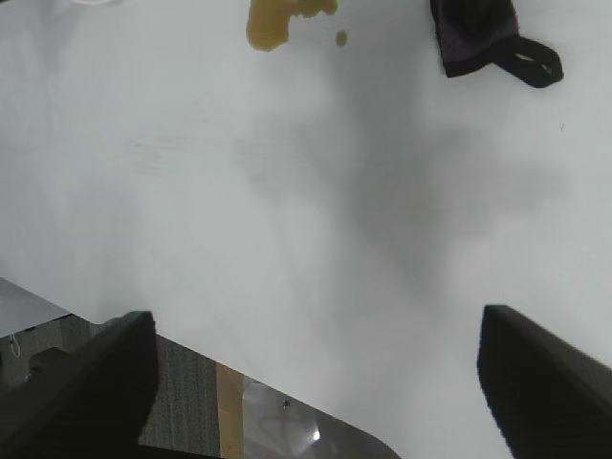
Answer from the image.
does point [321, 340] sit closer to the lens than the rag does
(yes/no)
no
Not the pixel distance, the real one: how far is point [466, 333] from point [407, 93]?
14.7cm
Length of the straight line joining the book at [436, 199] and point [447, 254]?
no book in view
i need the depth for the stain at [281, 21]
33.3cm
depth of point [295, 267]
35.9cm
